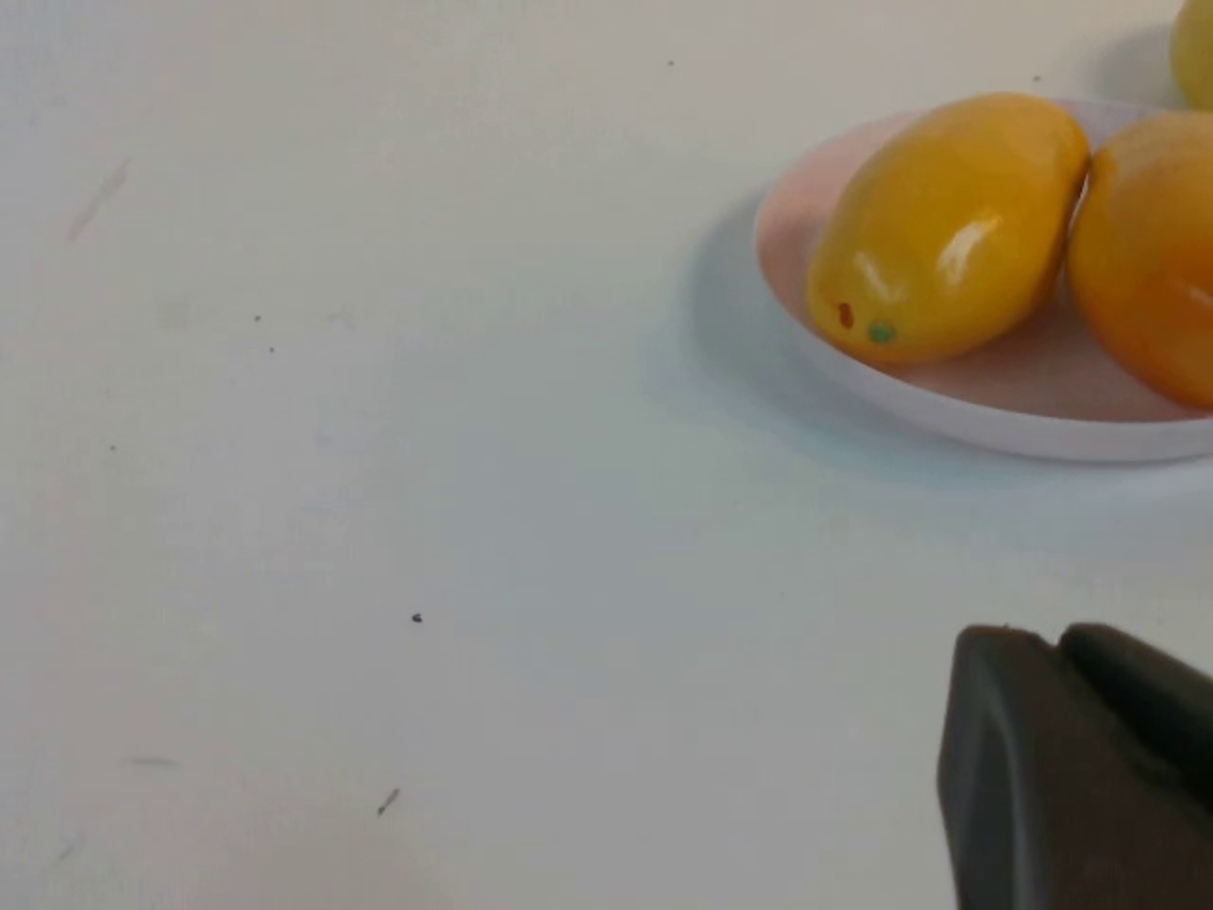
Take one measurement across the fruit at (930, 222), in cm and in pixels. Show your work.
Physical size ≈ 6.1 cm
Edges: (841, 195), (1061, 262)
Size in the image = √((1061 - 841)² + (262 - 195)²) = 230 px
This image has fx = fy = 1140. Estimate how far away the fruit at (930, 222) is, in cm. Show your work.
Depth = focal length · physical size / size in the image = 1140 · 6.1 / 230 = 30.2 cm
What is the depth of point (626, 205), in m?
0.432
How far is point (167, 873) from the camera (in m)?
0.246
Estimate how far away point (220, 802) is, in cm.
25.8
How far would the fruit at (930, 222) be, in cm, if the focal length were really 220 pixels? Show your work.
Depth = focal length · physical size / size in the image = 220 · 6.1 / 230 = 5.8 cm
